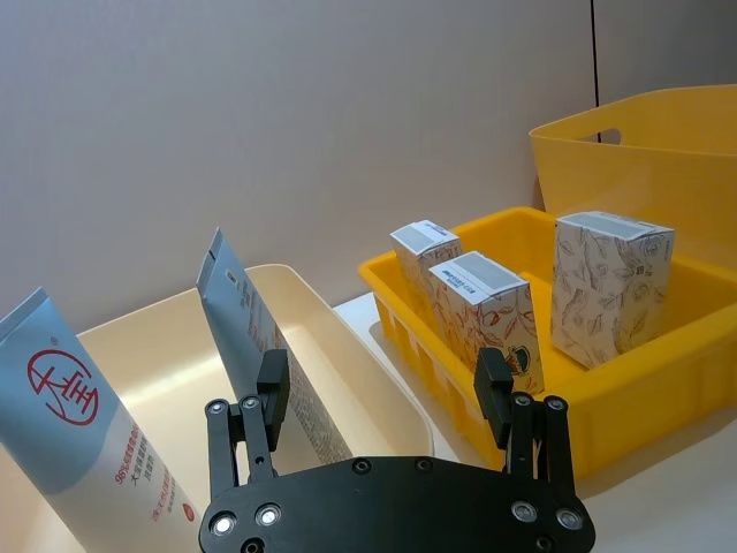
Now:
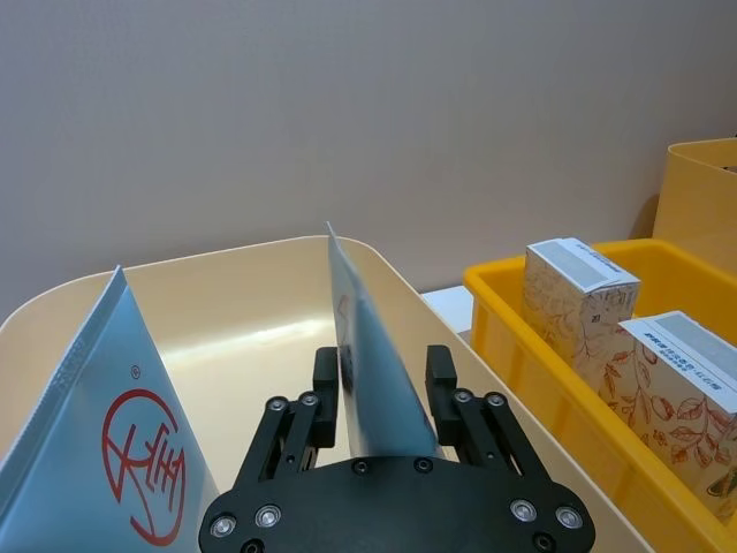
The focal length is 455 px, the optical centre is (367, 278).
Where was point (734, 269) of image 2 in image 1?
hidden
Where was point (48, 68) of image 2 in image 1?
[17, 192]
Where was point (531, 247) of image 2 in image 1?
[392, 234]
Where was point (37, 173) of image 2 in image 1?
[23, 268]
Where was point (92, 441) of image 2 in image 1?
[20, 365]
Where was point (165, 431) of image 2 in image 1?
[79, 375]
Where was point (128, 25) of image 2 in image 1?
[66, 149]
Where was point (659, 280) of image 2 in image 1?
[528, 239]
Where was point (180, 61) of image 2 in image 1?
[109, 164]
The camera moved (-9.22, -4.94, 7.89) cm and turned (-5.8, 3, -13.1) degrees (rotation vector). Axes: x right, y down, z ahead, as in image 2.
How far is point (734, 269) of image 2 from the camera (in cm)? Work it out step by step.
In image 1: hidden, so can't triangulate
Depth: about 38.0 cm
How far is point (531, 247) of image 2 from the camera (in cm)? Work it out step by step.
In image 1: (392, 234)
Lens distortion: small
With the camera's turn undone = (392, 234) rotated by (5.8, -3, 13.1) degrees = (383, 192)
Disparity in x = 383 - 531 = -148 px
Pixels from centre = 383 - 367 = 16 px
Depth = (focal length * move right - pixels from centre * move ahead) / disparity = (455 * (-9.22) - 16 * 7.89) / (-148) = (-4195.1 - 126.24) / (-148) = -4321.34 / (-148) = 29.2 cm
